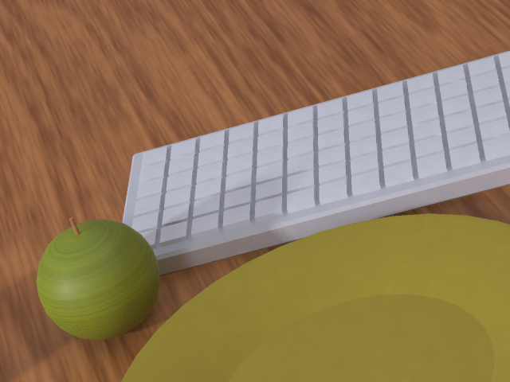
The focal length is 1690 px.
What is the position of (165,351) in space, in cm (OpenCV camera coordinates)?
(-4.6, 8.3, 87.1)

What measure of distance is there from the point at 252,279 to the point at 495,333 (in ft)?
0.49

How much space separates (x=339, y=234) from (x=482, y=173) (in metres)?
0.09

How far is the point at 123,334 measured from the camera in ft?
3.03

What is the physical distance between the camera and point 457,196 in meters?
0.93

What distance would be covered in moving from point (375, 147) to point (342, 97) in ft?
0.26

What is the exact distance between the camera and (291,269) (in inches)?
35.45

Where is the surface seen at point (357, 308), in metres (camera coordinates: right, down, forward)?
(0.053, 0.060, 0.868)

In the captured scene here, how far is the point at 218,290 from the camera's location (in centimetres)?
90.1

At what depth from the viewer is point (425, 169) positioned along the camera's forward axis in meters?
0.93

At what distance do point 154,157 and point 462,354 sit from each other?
0.30 metres

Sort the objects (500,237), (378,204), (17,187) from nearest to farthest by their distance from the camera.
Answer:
(500,237), (378,204), (17,187)

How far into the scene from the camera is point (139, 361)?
0.87 meters

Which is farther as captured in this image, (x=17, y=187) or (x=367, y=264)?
(x=17, y=187)

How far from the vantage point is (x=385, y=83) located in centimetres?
106.9

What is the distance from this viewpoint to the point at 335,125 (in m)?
1.01

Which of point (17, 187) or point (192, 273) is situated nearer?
point (192, 273)

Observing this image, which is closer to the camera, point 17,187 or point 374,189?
point 374,189

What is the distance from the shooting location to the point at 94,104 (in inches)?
46.43

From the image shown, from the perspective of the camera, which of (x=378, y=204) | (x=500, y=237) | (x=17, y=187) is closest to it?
(x=500, y=237)

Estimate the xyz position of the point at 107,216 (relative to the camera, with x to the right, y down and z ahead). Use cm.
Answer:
(-9.1, 1.5, 104.1)

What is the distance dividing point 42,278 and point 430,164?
0.730 ft

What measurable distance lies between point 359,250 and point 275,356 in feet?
0.26
